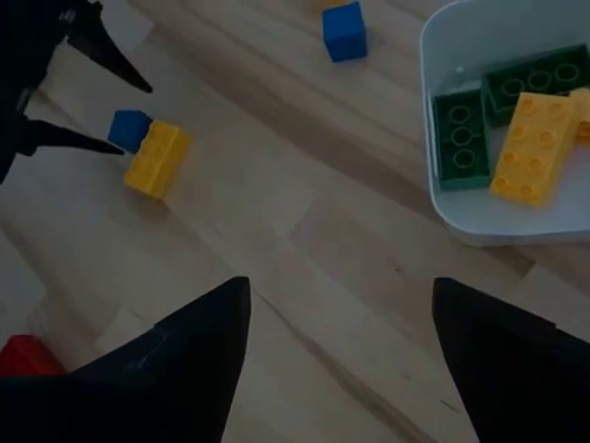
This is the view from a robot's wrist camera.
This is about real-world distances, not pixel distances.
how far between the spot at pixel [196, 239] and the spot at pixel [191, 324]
About 27.7 cm.

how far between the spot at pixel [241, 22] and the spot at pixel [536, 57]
About 25.8 cm.

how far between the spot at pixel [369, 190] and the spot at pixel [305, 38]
About 15.5 cm.

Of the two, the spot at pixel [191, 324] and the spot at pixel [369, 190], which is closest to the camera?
The spot at pixel [191, 324].

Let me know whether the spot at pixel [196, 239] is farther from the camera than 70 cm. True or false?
False.

